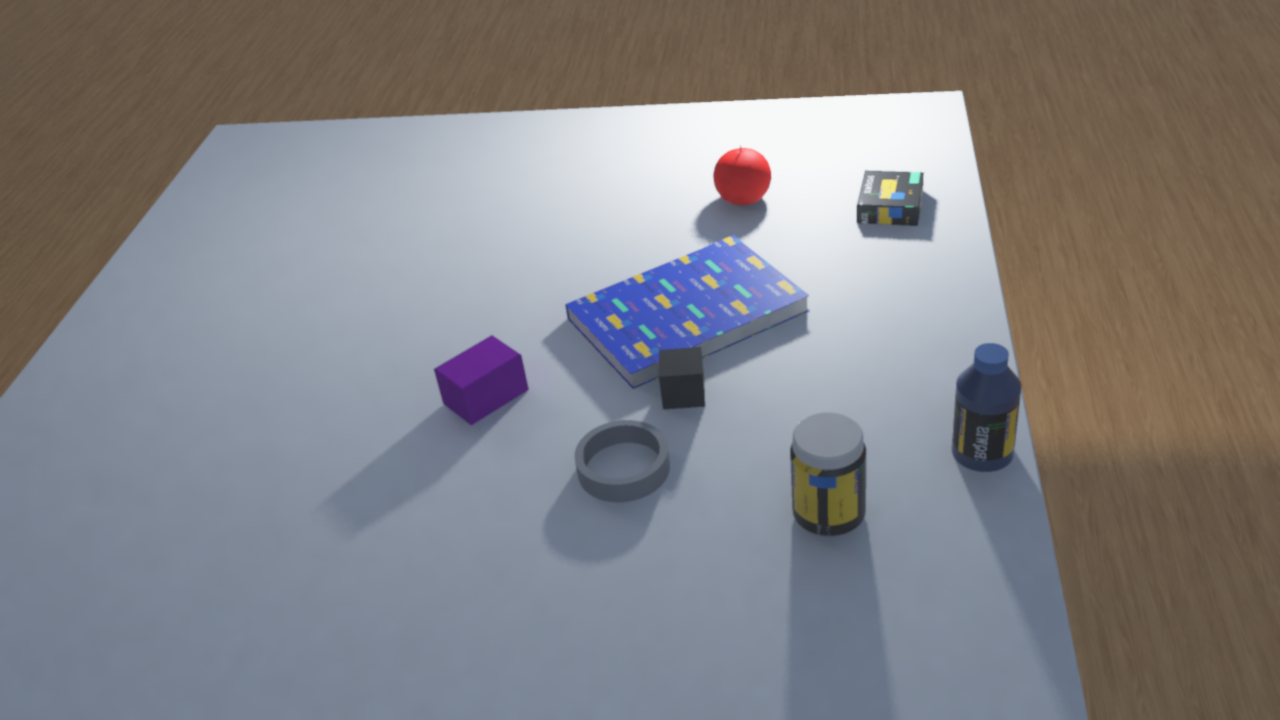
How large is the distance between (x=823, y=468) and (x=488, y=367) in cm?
39.5

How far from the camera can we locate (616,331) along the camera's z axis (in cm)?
134.5

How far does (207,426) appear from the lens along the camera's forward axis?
1.326 m

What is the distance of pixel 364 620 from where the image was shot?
3.565 ft

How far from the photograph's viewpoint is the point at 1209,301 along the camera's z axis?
2.643 m

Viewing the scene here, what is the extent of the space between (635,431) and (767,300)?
24.5 cm

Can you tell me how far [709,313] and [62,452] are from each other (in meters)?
0.718

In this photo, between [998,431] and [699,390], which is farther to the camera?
[699,390]

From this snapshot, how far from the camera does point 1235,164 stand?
3.055 m

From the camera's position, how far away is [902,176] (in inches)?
60.01

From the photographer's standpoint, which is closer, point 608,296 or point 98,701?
point 98,701

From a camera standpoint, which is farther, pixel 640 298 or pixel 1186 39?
pixel 1186 39

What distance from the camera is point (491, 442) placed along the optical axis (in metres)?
1.256

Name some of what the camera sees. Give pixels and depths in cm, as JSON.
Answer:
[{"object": "block", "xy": [481, 379], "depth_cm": 126.0}]

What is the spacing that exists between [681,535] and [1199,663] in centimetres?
121.7

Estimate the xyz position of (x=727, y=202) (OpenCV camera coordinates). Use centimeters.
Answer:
(11.3, -20.3, 157.2)

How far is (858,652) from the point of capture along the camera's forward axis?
3.291 feet

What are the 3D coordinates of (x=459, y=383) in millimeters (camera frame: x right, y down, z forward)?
(-186, 24, 1255)
